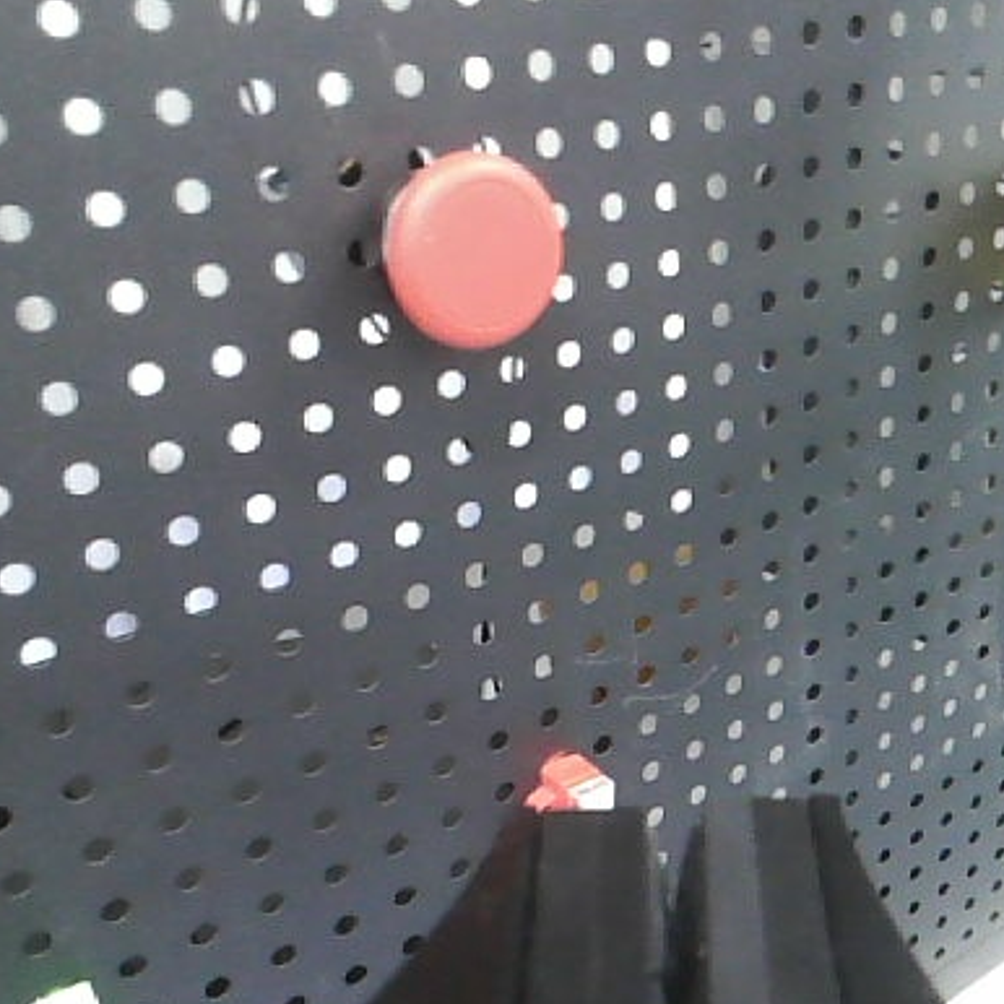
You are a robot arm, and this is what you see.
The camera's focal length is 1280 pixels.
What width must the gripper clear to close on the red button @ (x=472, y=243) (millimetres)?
~37 millimetres.
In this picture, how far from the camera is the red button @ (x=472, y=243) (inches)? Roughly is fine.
~10 inches.
